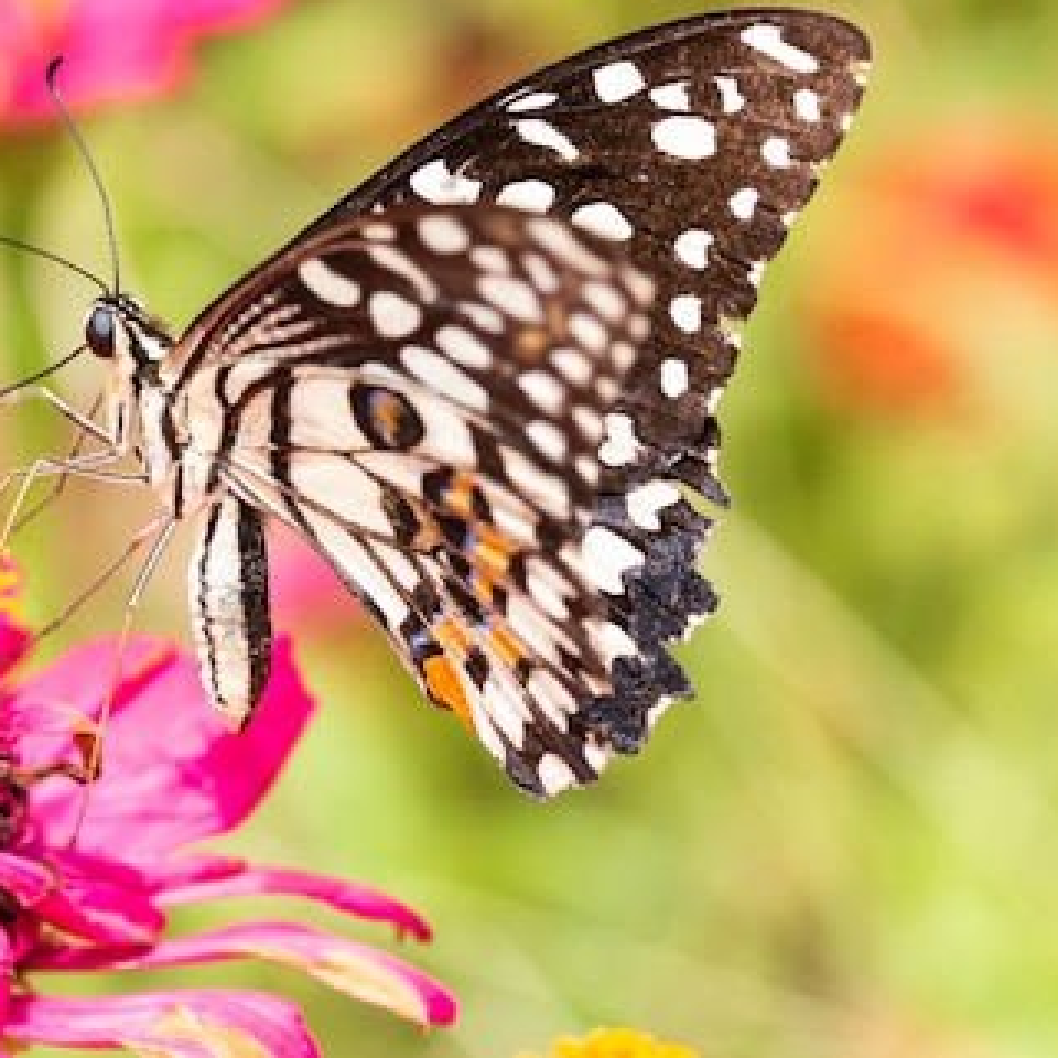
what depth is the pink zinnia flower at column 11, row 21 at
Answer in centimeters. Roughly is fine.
Somewhere near 31 cm.
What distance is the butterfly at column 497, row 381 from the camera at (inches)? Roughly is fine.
Looks like 9 in.
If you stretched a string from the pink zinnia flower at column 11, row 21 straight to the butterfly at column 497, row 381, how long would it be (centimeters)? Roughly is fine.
The distance is about 9 cm.
